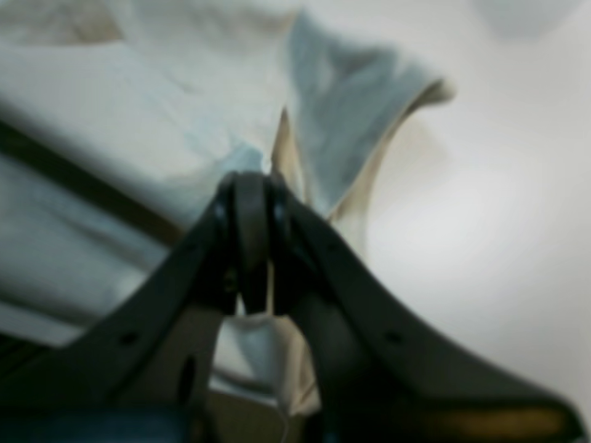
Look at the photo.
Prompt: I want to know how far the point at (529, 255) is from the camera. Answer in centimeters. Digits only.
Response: 22.7

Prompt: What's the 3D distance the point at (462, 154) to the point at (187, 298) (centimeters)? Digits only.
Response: 20.5

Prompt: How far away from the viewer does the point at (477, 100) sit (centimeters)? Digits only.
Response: 22.4

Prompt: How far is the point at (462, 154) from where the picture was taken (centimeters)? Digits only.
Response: 21.9

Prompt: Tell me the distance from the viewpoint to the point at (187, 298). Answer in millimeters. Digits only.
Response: 67

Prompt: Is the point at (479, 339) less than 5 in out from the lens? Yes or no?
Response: No.

